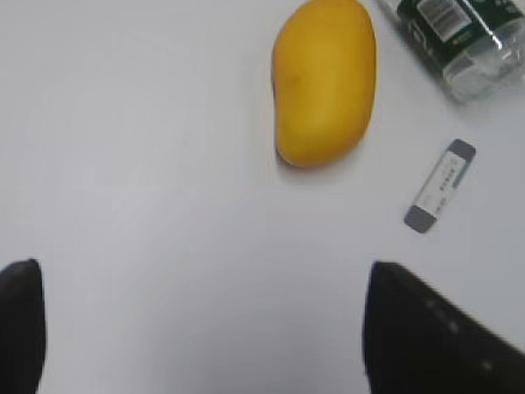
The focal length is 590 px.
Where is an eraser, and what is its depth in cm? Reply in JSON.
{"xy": [438, 186], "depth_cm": 37.3}
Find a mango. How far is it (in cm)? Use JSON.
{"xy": [325, 80], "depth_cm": 35.2}
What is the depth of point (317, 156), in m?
0.357
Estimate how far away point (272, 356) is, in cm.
34.7
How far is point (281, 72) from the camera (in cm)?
37.5
